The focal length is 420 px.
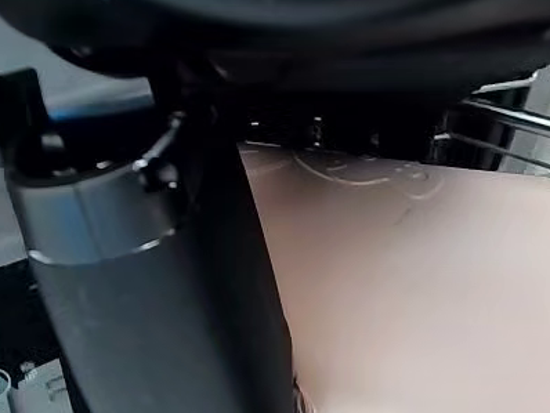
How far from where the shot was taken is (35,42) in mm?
59

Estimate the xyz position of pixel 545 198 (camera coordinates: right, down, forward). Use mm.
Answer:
(67, -2, 102)

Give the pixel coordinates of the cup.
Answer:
(445,311)

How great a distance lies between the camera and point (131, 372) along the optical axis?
6.4 cm

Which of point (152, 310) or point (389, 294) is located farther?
point (389, 294)

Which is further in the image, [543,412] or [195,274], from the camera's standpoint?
[543,412]

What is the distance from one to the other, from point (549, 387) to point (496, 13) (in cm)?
9.0

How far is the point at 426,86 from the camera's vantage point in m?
0.063

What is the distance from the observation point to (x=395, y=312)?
0.094 metres

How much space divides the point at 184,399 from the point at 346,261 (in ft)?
0.157

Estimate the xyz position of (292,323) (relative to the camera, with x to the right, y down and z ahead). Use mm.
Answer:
(4, 28, 97)

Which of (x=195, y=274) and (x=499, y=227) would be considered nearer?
(x=195, y=274)

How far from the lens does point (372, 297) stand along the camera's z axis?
9.5 centimetres

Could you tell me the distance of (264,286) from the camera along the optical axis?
71 millimetres

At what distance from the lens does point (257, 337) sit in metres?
0.068

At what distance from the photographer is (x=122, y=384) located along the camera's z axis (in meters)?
0.066

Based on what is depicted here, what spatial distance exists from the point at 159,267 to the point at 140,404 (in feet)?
0.089
